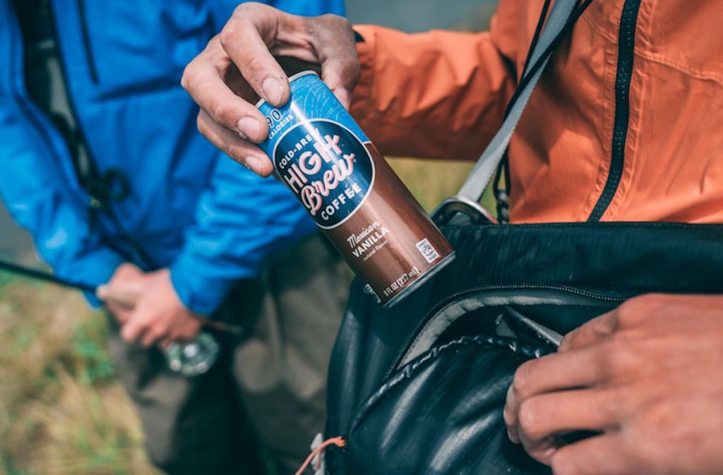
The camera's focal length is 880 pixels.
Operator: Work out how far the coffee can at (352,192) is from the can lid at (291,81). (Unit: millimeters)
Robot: about 76 mm
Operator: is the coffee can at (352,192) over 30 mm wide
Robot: yes
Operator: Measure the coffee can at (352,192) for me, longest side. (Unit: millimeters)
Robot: about 136 mm
